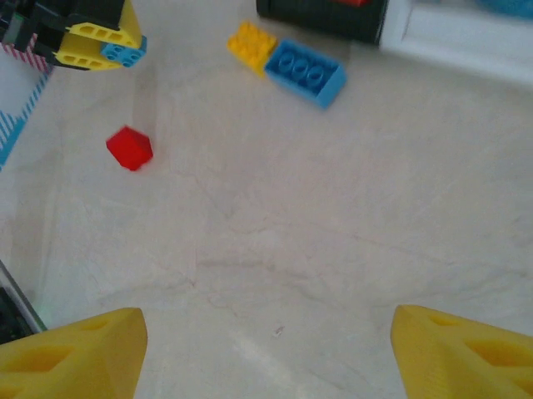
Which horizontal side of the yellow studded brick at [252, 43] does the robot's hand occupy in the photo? Right
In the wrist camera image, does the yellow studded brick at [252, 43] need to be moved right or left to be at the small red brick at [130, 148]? Left
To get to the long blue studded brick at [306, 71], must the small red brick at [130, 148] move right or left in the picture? Right
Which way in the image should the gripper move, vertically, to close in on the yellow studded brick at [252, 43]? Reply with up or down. Up
